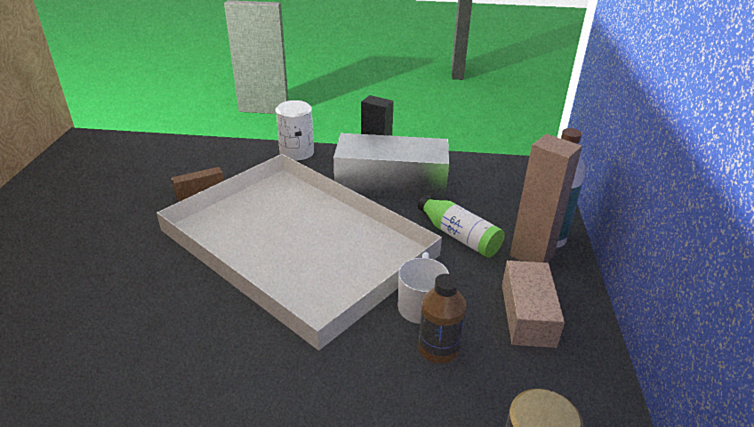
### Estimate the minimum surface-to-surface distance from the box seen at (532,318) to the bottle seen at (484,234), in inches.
approximately 2 in

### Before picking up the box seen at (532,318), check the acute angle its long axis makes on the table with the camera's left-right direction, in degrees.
approximately 86 degrees

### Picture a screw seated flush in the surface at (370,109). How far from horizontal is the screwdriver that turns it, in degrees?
approximately 0 degrees

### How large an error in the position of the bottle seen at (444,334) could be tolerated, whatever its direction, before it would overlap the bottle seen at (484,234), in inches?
approximately 7 in

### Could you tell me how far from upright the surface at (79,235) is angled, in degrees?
approximately 90 degrees

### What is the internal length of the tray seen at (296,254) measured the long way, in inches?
approximately 16 in

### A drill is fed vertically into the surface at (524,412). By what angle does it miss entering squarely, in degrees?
approximately 0 degrees

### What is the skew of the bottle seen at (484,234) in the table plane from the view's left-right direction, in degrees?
approximately 47 degrees

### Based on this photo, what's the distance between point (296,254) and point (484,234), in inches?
approximately 12 in

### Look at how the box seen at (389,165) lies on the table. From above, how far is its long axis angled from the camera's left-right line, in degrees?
approximately 5 degrees

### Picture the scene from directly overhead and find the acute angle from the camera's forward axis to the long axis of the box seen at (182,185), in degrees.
approximately 62 degrees

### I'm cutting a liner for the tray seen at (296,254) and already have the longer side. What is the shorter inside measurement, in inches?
approximately 11 in

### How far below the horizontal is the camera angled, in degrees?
approximately 36 degrees

